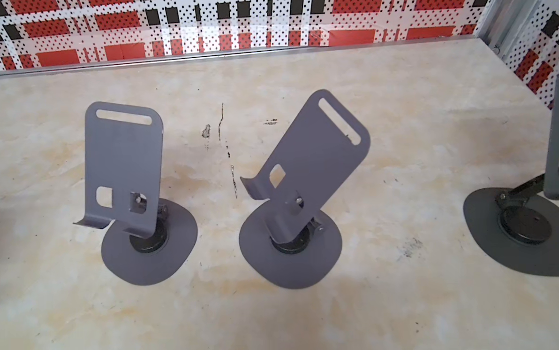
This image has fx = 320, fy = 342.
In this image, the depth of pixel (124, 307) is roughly 22.4 cm.
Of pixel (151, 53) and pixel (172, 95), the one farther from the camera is pixel (151, 53).
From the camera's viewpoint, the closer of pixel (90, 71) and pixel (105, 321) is pixel (105, 321).
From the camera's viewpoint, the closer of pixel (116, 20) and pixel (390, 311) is pixel (390, 311).
